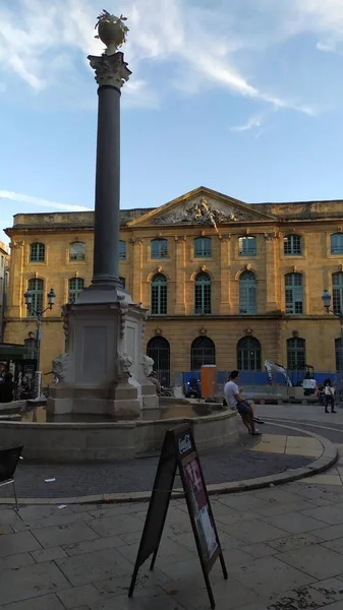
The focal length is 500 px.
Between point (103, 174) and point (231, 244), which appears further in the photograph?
point (231, 244)

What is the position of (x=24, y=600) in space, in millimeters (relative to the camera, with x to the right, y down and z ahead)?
(-1109, 2238, 3777)

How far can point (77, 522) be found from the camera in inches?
222

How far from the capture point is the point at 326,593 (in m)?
3.96

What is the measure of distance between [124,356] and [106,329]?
2.56 ft

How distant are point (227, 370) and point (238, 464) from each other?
1338 inches

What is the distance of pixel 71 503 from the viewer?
20.7 ft

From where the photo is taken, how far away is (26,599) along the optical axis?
3.79 m

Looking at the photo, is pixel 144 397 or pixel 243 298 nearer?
pixel 144 397

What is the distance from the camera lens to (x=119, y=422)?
895cm

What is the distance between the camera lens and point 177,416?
1132 centimetres

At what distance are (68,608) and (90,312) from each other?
7.98m

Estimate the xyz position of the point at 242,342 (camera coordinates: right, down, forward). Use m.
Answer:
(6.26, 3.27, 43.88)

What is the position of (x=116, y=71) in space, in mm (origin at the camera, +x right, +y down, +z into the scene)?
(-1397, -5935, 12680)

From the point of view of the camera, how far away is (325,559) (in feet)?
15.2

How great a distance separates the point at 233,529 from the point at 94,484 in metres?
2.57

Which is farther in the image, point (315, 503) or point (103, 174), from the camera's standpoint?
point (103, 174)

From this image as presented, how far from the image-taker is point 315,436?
1241cm

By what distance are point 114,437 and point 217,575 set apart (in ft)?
15.6

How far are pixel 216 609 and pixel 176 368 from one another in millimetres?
40382

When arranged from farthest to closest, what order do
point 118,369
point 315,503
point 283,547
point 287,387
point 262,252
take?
point 262,252, point 287,387, point 118,369, point 315,503, point 283,547

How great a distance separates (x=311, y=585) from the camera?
4.10m

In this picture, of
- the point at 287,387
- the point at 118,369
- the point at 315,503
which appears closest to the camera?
the point at 315,503
